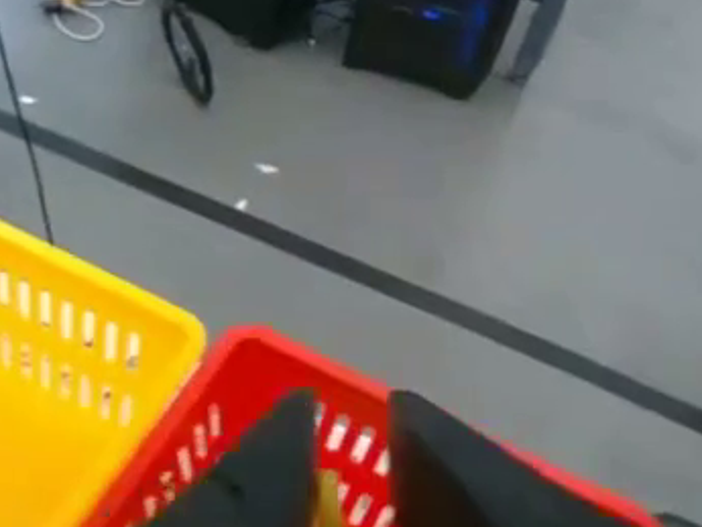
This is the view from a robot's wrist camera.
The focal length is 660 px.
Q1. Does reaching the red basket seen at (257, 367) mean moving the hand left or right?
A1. The answer is left.

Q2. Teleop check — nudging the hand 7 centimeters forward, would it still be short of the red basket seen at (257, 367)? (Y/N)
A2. N

